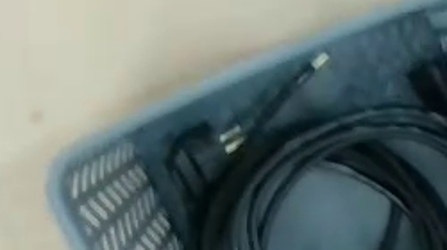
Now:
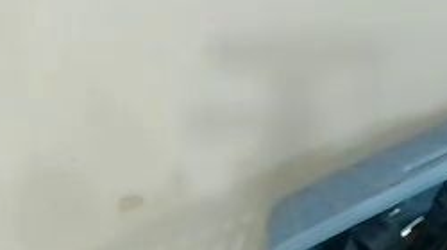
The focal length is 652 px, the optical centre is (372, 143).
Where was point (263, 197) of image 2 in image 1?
[133, 114]
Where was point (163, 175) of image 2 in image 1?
[60, 96]
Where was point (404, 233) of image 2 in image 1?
[229, 146]
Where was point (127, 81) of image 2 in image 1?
[33, 24]
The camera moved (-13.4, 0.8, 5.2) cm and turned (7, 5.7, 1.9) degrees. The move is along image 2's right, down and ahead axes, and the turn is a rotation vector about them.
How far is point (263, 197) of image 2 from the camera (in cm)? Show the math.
Match in image 1: (133, 114)
Lens distortion: too large to triangulate
Depth: about 32.4 cm
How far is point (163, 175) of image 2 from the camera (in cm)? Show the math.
Match in image 1: (60, 96)
Lens distortion: too large to triangulate
Depth: about 31.3 cm
